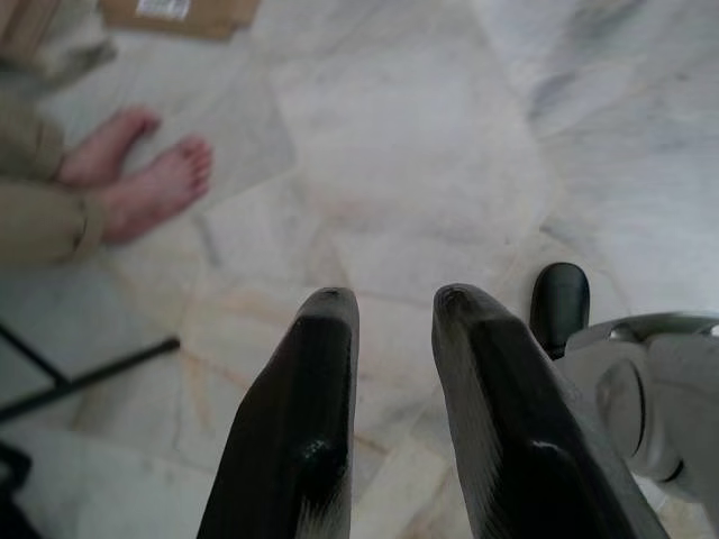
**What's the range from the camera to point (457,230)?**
Maybe 25.3 inches.

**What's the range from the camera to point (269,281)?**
Maybe 28.2 inches.

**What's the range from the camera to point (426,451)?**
Maybe 25.0 inches.

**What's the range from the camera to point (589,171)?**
Maybe 23.9 inches.

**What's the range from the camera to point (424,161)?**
Maybe 26.0 inches.

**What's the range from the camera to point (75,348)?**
Maybe 33.1 inches.

